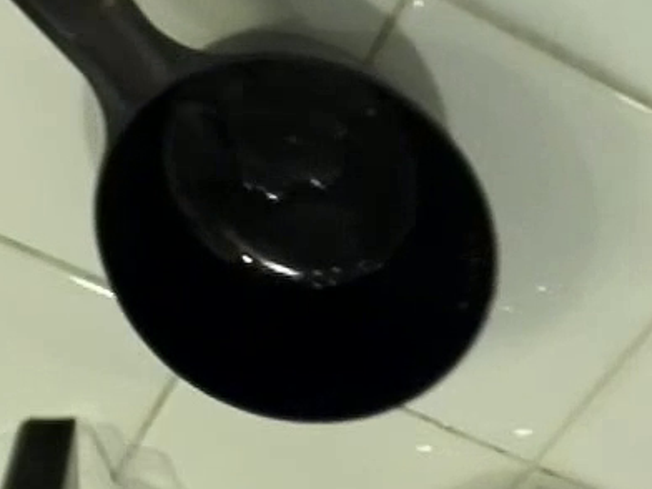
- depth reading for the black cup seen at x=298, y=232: 0.32m
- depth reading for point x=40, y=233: 0.33m
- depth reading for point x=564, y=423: 0.37m
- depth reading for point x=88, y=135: 0.31m
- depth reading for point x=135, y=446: 0.37m
